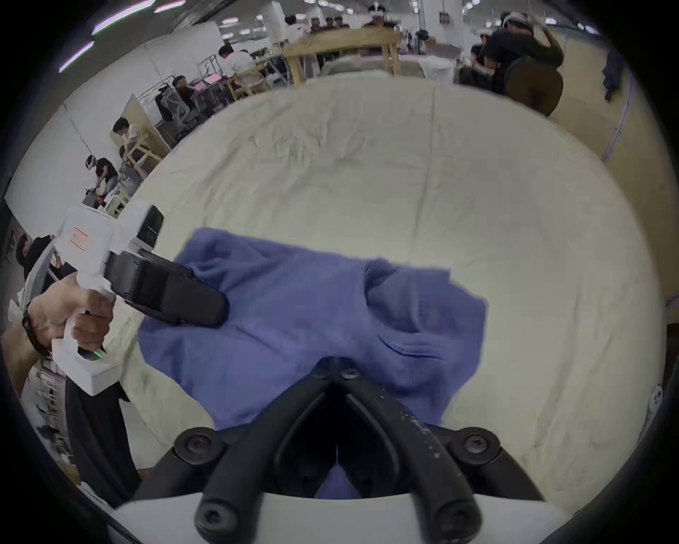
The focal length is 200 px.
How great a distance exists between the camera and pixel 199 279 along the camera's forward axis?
153 millimetres

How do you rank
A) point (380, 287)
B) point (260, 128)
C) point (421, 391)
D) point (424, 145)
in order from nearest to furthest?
point (421, 391)
point (380, 287)
point (424, 145)
point (260, 128)

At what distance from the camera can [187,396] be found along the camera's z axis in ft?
0.448

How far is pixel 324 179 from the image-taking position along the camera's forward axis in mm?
235

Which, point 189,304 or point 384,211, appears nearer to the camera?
point 189,304

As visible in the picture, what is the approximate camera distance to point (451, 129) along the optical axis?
26.1 cm

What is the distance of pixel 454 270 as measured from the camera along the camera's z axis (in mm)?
157

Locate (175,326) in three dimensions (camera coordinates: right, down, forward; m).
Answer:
(-0.144, 0.047, 0.133)

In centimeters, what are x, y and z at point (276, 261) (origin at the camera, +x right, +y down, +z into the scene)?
(-5.3, -1.0, 16.4)

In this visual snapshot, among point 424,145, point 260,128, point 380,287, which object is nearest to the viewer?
point 380,287

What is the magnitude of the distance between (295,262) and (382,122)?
1.039ft

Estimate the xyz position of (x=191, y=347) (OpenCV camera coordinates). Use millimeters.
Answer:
(-116, 59, 122)

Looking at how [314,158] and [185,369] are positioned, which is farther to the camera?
[314,158]

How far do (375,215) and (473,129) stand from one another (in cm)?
31.2

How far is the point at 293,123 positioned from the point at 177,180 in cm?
32.7

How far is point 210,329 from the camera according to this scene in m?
0.142

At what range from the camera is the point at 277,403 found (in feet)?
0.213

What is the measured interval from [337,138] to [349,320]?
11.71 inches

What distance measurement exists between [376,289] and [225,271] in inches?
5.10

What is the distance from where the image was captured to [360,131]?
0.932 feet

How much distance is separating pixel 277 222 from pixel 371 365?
18.0cm

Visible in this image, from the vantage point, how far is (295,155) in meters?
0.278

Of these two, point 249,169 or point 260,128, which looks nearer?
point 249,169
